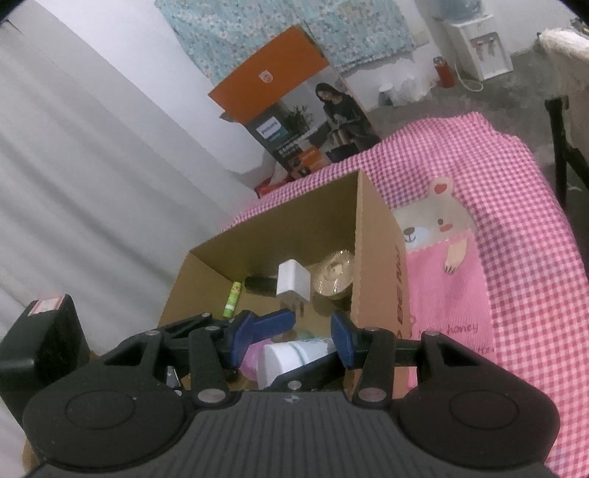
| sensor-to-spot at <249, 43> distance | 128.1 cm |
| the pink checked cloth at <515, 221> depth (from camera) | 20.5 cm |
| camera range to the spot at <164, 122> | 119.2 cm |
